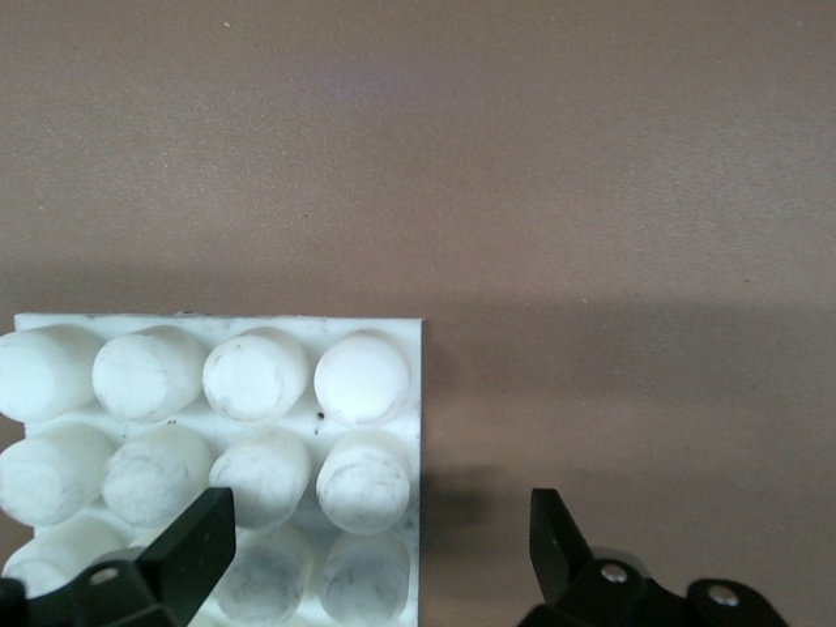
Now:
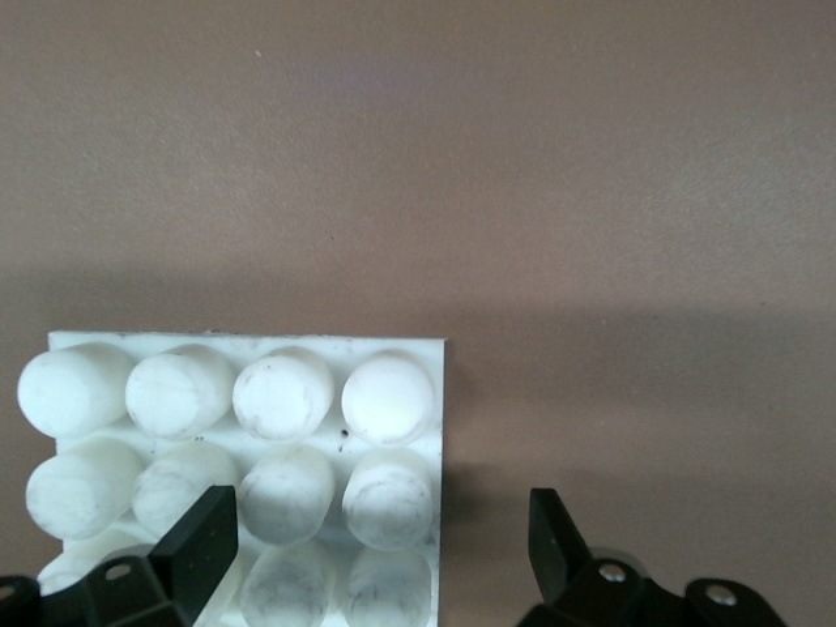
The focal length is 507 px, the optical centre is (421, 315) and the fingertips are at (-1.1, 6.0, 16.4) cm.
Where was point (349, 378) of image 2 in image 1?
[322, 357]
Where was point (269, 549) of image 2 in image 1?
[243, 534]
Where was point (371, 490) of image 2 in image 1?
[345, 472]
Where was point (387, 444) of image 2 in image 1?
[361, 425]
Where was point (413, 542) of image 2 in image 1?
[389, 525]
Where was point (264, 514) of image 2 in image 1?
[236, 497]
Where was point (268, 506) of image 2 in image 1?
[239, 489]
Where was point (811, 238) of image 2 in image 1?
[795, 213]
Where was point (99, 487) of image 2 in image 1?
[67, 472]
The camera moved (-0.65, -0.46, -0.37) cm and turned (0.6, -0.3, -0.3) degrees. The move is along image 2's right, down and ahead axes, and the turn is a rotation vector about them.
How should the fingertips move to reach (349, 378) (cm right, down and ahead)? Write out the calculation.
In image 1: (322, 357)
Lens distortion: small
Corrected for the turn = (322, 357) rotated by (-0.6, 0.3, 0.3) degrees = (324, 362)
Parallax in x = 324 − 349 = -25 px
Pixels from centre = 324 − 421 = -97 px
Depth = (focal length × move right − pixels from centre × move ahead) / parallax = (507 × (-0.65) − (-97) × (-0.37)) / (-25) = (-329.55 − 35.89) / (-25) = -365.44 / (-25) = 14.6 cm
Right of the camera = (x − centre x) × depth / focal length = (349 − 421) × 14.6 / 507 = -2.1 cm
Down from the camera = (y − centre y) × depth / focal length = (378 − 315) × 14.6 / 507 = 1.8 cm
From the fingertips = (right, down, depth) − fingertips = (-2.1, 1.8, 14.6) − (-1.1, 6.0, 16.4) = (-1.0, -4.2, -1.8) cm
Is that point where the fingertips would close? no
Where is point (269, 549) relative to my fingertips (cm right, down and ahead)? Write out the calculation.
In image 1: (243, 534)
Lens distortion: small
Corrected for the turn = (243, 534) rotated by (-0.6, 0.3, 0.3) degrees = (244, 539)
Parallax in x = 244 − 269 = -25 px
Pixels from centre = 244 − 421 = -177 px
Depth = (focal length × move right − pixels from centre × move ahead) / parallax = (507 × (-0.65) − (-177) × (-0.37)) / (-25) = (-329.55 − 65.49) / (-25) = -395.04 / (-25) = 15.8 cm
Right of the camera = (x − centre x) × depth / focal length = (269 − 421) × 15.8 / 507 = -4.7 cm
Down from the camera = (y − centre y) × depth / focal length = (549 − 315) × 15.8 / 507 = 7.3 cm
From the fingertips = (right, down, depth) − fingertips = (-4.7, 7.3, 15.8) − (-1.1, 6.0, 16.4) = (-3.6, 1.3, -0.6) cm
Is that point where the fingertips would close? maybe
